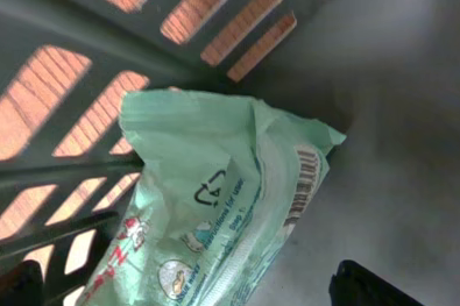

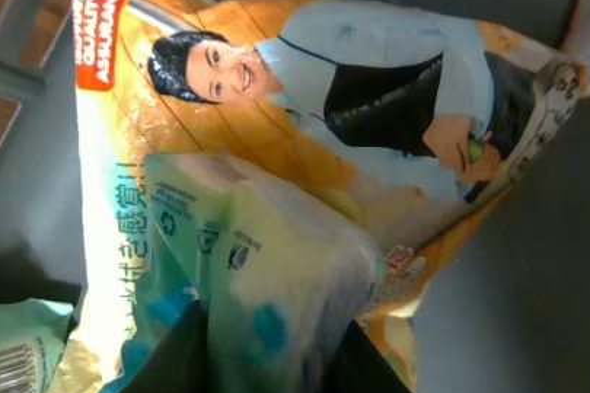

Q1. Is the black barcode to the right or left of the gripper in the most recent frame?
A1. Left.

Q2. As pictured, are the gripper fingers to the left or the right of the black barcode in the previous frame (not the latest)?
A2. Left.

